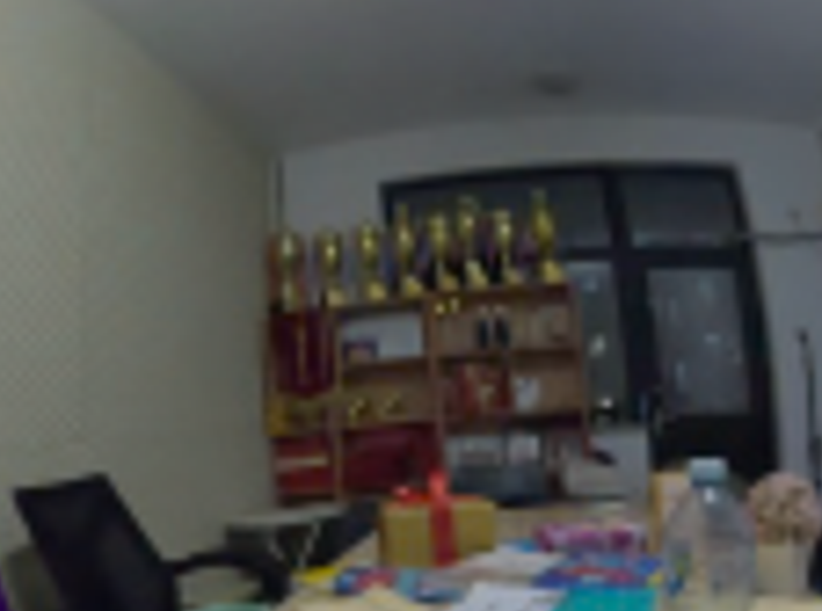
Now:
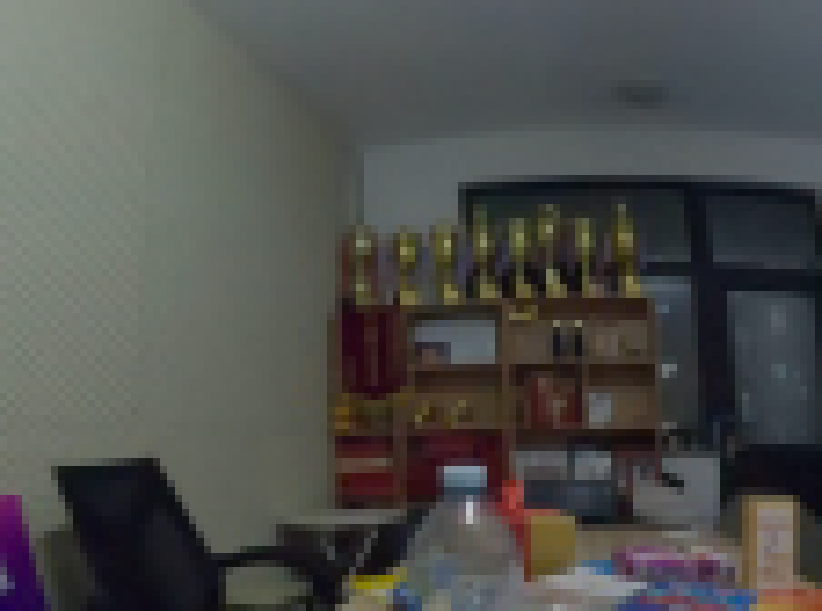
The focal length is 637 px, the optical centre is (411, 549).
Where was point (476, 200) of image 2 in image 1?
[396, 197]
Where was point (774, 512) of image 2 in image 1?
[678, 483]
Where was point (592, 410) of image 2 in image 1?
[520, 395]
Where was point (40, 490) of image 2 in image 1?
[0, 513]
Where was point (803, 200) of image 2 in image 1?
[721, 177]
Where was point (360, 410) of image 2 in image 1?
[294, 411]
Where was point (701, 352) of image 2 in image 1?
[624, 332]
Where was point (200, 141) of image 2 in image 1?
[127, 162]
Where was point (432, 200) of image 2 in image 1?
[353, 199]
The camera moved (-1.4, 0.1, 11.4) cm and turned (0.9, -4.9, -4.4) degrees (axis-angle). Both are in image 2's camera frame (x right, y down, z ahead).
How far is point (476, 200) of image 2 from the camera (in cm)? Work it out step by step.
Match in image 1: (396, 197)
Lens distortion: too large to triangulate
Estimated depth ≈ 353.4 cm
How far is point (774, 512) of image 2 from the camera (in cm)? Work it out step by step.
Match in image 1: (678, 483)
Lens distortion: too large to triangulate
Estimated depth ≈ 93.8 cm
